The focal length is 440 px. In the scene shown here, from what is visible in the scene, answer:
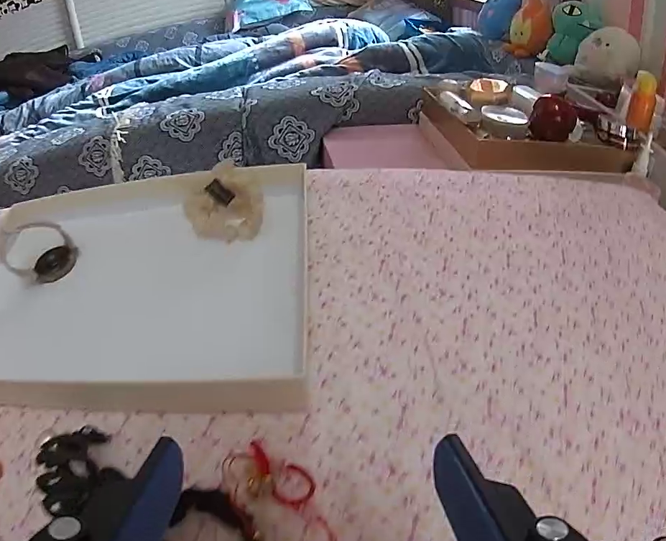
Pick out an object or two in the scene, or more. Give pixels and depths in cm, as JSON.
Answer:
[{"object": "tray", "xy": [104, 386], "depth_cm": 22.4}]

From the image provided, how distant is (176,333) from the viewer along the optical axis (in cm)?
29.4

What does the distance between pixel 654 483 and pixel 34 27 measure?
3.208 metres

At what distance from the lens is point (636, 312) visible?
29.9 centimetres

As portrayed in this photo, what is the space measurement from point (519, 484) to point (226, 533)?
0.522ft

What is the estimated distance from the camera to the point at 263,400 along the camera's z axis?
23.7 centimetres

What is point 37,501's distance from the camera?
19.3cm

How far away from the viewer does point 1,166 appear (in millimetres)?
698

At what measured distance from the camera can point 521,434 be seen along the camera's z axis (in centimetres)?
22.8

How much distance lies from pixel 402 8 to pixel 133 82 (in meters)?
1.296

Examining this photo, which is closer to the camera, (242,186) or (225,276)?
(225,276)

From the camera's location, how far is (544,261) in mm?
348

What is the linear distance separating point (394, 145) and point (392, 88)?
0.136m

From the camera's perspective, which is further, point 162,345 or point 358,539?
point 162,345

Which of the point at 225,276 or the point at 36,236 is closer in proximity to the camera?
the point at 225,276

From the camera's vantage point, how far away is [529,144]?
0.558 m

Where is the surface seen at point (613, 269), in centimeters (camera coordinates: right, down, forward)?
(25.2, -0.9, 34.0)

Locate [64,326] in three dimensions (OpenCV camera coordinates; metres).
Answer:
(-0.211, 0.039, 0.300)
